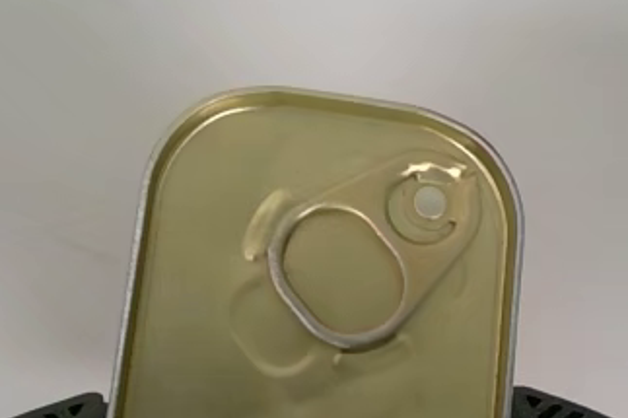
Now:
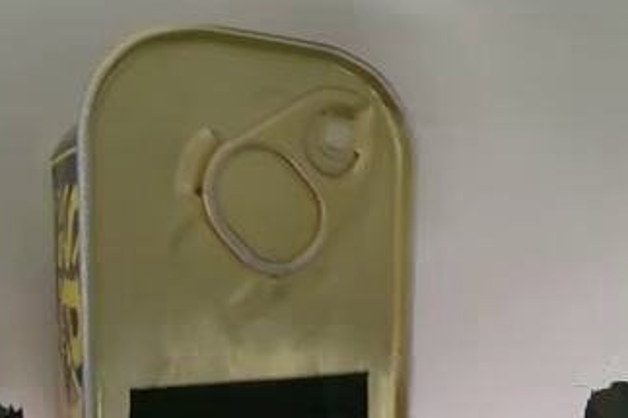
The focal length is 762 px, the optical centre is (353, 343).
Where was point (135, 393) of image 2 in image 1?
moved
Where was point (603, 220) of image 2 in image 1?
out of view
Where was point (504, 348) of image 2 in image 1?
out of view
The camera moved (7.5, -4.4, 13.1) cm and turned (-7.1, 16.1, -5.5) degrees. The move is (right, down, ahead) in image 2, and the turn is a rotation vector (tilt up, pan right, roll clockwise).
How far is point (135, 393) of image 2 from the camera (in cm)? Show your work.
In image 1: it moved, so can't triangulate
Depth by eye ≈ 10.7 cm
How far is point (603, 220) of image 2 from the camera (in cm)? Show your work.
In image 1: out of view, so can't triangulate
Depth by eye ≈ 21.4 cm
